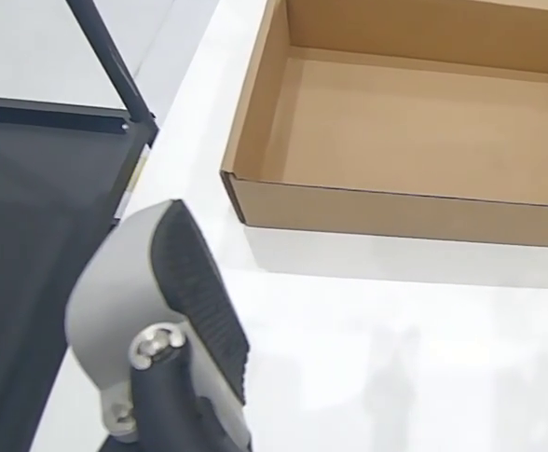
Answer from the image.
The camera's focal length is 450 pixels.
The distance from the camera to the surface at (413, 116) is 38.7 centimeters.
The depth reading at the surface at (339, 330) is 30.5 centimeters.
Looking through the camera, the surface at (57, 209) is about 62.7 centimeters away.
